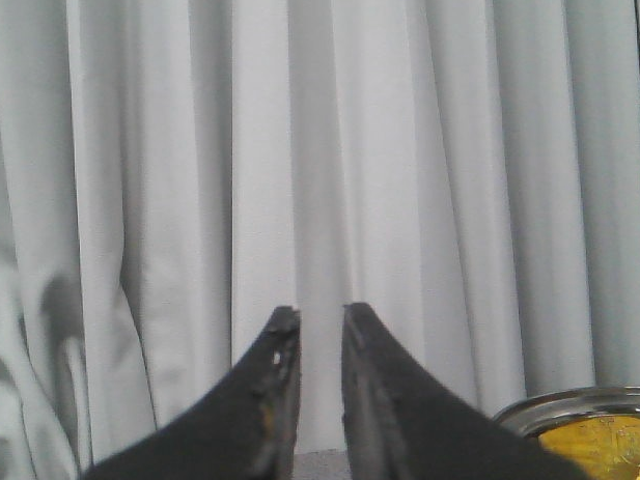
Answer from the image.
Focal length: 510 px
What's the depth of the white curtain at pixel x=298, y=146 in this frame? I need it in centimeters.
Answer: 63.3
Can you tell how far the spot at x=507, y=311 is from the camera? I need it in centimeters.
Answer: 70.3
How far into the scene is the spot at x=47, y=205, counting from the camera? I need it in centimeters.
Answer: 58.3
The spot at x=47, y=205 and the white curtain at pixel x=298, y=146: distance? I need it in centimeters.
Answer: 29.6
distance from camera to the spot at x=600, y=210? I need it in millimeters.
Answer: 758
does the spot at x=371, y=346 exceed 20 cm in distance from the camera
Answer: no
